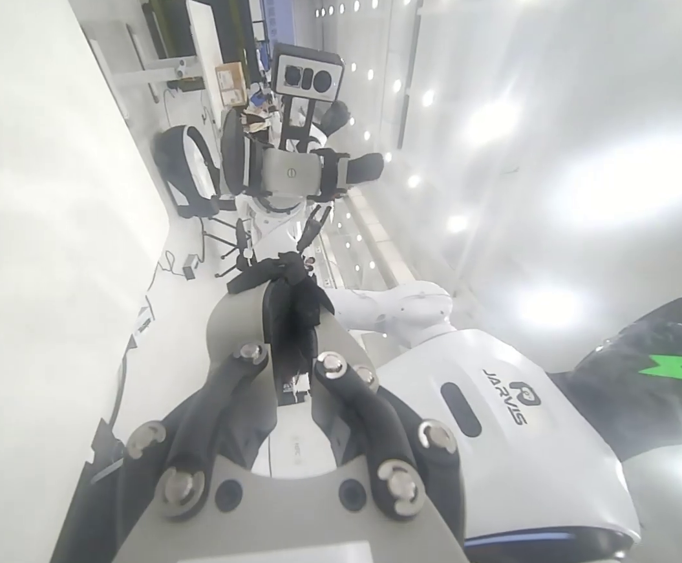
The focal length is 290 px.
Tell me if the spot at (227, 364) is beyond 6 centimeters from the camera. Yes.
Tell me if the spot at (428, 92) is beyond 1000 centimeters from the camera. No.
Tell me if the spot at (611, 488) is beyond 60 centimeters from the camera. No.
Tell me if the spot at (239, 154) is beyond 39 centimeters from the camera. No.
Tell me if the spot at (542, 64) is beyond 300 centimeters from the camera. Yes.
